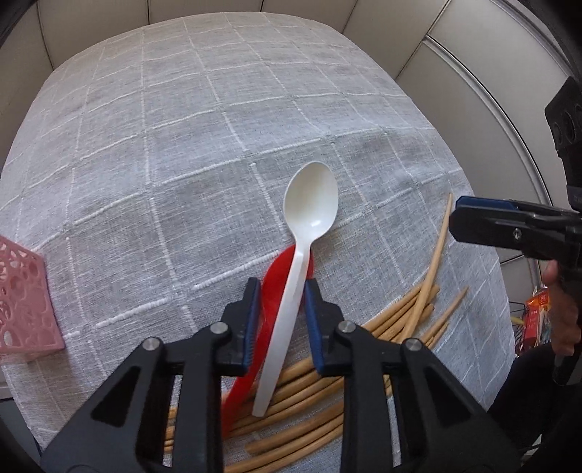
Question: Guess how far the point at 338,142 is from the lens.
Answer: 7.0 in

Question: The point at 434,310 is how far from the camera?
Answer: 5.7 in

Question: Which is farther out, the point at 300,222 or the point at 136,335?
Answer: The point at 300,222

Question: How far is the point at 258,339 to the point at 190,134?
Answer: 5.9 in

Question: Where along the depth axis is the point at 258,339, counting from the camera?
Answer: 4.3 in

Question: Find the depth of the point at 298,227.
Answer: 5.4 in

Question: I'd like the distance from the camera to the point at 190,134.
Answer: 5.9 in

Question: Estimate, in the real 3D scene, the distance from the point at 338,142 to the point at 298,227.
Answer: 3.7 in

